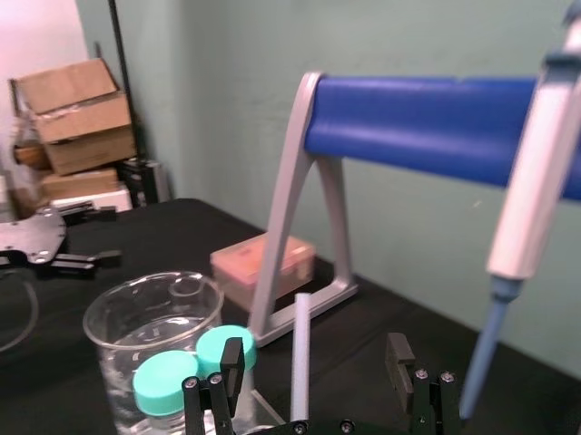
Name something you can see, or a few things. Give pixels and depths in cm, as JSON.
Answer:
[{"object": "stirring rod", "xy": [299, 353], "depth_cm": 16.8}]

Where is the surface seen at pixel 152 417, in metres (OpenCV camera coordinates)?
(-0.074, 0.102, 0.186)

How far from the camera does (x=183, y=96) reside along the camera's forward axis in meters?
1.402

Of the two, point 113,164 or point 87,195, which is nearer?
point 87,195

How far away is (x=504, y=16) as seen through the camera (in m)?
0.546

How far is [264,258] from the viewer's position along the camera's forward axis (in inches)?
14.55

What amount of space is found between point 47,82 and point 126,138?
37.9 cm

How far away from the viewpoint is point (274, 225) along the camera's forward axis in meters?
0.361

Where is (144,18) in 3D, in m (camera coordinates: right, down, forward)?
(-0.619, -0.852, 1.469)

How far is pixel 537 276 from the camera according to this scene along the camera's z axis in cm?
60.2

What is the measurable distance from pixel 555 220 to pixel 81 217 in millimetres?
675

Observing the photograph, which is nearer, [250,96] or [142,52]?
[250,96]

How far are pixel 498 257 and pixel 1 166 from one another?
2.737 metres

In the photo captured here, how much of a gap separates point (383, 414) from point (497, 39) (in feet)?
1.895

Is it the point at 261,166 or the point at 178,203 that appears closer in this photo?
the point at 178,203

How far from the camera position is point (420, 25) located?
0.644m

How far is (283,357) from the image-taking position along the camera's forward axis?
1.220 ft

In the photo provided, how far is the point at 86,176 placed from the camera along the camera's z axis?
1647 millimetres
